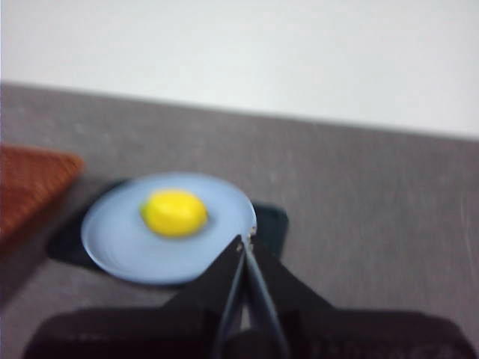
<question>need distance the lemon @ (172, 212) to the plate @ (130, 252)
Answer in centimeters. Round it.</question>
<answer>7</answer>
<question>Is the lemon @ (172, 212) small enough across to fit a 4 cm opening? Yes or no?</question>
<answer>No.</answer>
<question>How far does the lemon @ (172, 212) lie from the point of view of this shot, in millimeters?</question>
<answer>380</answer>
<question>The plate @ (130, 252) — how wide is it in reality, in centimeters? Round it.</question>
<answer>19</answer>
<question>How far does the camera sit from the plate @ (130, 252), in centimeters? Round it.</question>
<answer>38</answer>
